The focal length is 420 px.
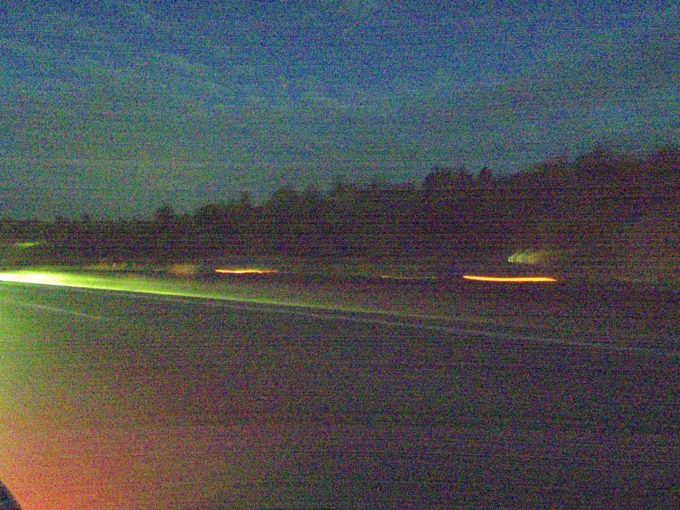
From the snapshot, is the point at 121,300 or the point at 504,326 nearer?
the point at 504,326

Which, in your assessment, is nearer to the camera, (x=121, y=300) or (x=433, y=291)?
(x=433, y=291)

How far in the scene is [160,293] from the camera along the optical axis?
17.5 meters

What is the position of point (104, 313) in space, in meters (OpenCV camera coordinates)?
(-6.58, 1.59, 11.39)

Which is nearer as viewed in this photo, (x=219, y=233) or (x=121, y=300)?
(x=121, y=300)

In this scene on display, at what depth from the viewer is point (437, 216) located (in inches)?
1652

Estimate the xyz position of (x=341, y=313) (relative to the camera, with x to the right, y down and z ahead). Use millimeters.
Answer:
(24, 1475, 11023)

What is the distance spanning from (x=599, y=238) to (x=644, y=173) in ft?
23.7

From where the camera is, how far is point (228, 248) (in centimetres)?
5573

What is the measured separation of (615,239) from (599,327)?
2535cm

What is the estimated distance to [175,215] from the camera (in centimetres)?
7387

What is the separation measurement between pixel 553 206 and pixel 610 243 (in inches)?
257

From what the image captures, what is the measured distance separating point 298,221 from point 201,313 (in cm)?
3900

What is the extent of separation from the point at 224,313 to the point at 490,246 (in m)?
29.4

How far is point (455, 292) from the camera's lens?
1000cm

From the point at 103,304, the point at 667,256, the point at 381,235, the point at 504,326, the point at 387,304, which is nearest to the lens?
the point at 504,326

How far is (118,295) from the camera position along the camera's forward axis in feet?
58.3

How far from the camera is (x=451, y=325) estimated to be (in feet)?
30.0

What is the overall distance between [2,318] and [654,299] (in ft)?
48.3

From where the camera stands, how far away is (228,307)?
41.9ft

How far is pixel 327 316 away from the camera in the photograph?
10.5 m

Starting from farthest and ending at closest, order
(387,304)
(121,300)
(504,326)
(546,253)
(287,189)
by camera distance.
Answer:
(287,189), (546,253), (121,300), (387,304), (504,326)

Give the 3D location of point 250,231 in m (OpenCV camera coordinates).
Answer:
(-11.40, -2.84, 53.08)
